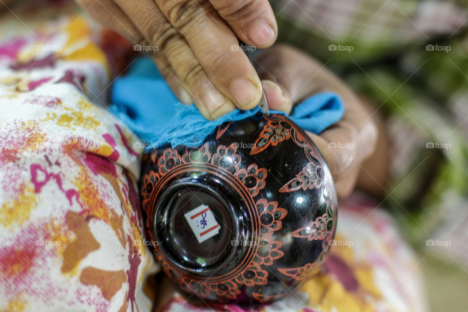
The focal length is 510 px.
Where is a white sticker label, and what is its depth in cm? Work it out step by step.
Location: (202, 223)
Endpoints: (194, 208), (210, 237)
Apparent size = sqrt((210 - 194)**2 + (237 - 208)**2) = 33 px
Real size ~ 1.6 cm
Distance from the camera = focal length * real size / apparent size = 510 * 1.6 / 33 = 24.7 cm
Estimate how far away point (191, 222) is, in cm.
26.2
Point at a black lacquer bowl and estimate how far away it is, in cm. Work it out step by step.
Location: (241, 210)
Endpoints: (147, 230), (334, 189)
Apparent size = sqrt((334 - 147)**2 + (230 - 189)**2) = 191 px
Real size ~ 9.8 cm
Distance from the camera = focal length * real size / apparent size = 510 * 9.8 / 191 = 26.2 cm
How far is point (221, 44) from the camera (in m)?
0.28
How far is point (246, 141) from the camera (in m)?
0.26
